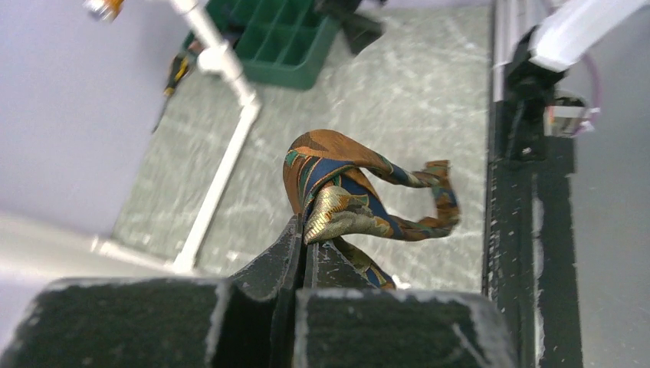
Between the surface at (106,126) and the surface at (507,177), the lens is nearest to the surface at (507,177).
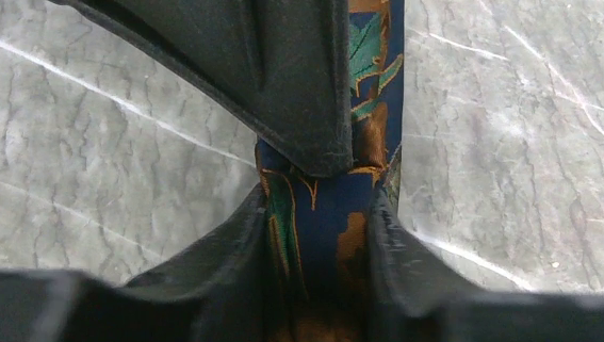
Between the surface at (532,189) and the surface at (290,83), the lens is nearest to the surface at (290,83).
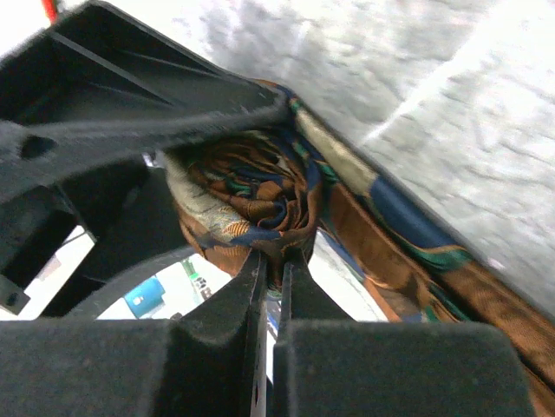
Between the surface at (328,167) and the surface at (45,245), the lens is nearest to the surface at (328,167).
